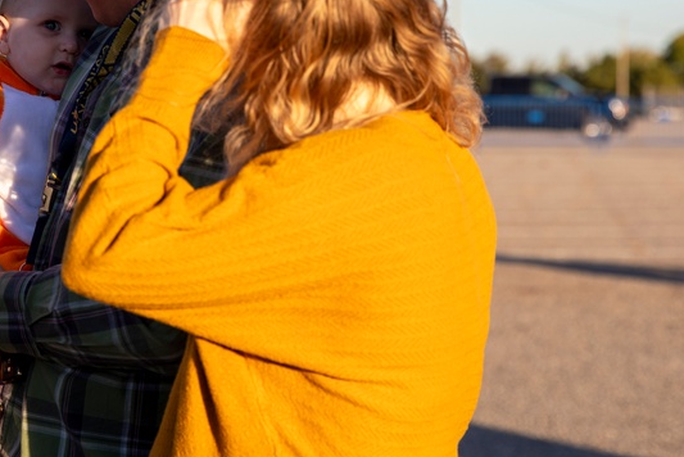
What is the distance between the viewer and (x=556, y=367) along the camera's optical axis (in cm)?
849

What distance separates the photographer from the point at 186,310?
1784 mm

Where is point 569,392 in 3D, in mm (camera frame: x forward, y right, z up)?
(7848, 1319, -951)

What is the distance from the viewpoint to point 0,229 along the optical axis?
2345mm

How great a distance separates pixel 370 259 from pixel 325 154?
155mm

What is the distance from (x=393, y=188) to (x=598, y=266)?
11240 millimetres

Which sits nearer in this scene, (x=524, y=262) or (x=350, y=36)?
(x=350, y=36)

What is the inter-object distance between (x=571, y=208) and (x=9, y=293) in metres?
17.1

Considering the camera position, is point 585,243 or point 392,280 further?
point 585,243

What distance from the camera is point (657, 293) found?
11179 mm

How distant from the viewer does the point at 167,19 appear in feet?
5.99

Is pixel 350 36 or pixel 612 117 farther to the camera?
pixel 612 117

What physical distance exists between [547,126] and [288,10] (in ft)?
130

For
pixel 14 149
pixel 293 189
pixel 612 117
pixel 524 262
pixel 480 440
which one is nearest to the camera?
pixel 293 189

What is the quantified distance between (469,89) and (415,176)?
0.22 m

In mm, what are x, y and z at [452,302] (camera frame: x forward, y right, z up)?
(1875, 155, -103)

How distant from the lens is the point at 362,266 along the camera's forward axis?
1.79m

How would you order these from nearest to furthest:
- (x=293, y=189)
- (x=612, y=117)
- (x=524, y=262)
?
(x=293, y=189), (x=524, y=262), (x=612, y=117)

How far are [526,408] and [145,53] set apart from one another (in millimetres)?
5865

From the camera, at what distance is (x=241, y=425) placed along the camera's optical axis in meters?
1.80

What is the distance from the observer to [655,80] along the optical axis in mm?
78178

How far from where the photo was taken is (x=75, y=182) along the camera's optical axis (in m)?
1.93

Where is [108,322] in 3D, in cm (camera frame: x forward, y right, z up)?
(191, -34, -14)
